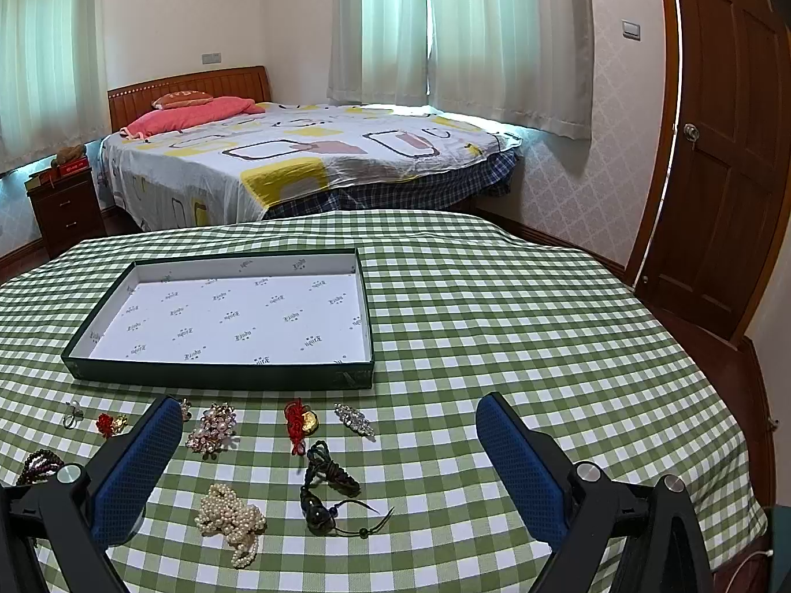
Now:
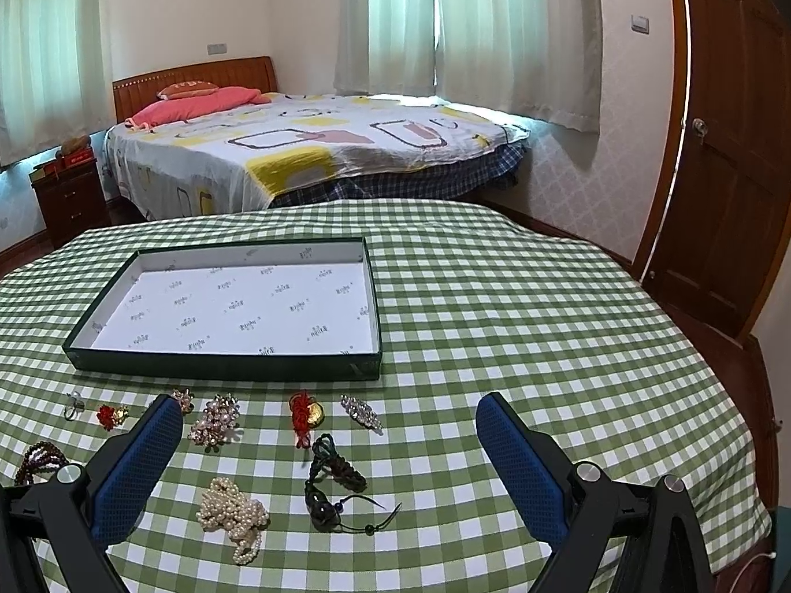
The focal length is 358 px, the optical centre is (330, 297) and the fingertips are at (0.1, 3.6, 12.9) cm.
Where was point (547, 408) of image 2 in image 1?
[537, 414]
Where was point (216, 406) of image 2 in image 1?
[213, 415]
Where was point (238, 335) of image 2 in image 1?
[233, 345]
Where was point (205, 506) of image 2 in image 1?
[203, 511]
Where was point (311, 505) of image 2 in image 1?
[306, 510]
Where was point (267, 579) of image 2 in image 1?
[264, 581]
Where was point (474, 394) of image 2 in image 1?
[465, 401]
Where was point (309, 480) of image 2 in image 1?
[305, 485]
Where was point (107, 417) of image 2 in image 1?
[106, 425]
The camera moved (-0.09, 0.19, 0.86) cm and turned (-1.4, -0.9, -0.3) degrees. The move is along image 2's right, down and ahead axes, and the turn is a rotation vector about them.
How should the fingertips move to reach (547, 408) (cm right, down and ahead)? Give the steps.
Same point in image 1: (537, 414)
Lens distortion: too large to triangulate
Depth ~ 26.5 cm
Right of the camera ~ 19.4 cm
Down from the camera ~ 9.9 cm
From the fingertips = (right, down, depth) - fingertips = (19.4, 9.9, 26.5) - (0.1, 3.6, 12.9) = (19.3, 6.3, 13.6) cm
Between the fingers? no
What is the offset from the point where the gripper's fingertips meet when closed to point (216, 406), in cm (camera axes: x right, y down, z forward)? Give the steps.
Same point in image 1: (213, 415)
Lens distortion: small
With the camera's turn undone = (213, 415) rotated by (1.4, 0.9, 0.3) degrees = (219, 404)
Disparity in x = 219 - 216 = 3 px, too small to triangulate
Depth ~ 27.2 cm
Right of the camera ~ -9.3 cm
Down from the camera ~ 8.9 cm
From the fingertips = (right, down, depth) - fingertips = (-9.3, 8.9, 27.2) - (0.1, 3.6, 12.9) = (-9.4, 5.3, 14.3) cm
Between the fingers? no
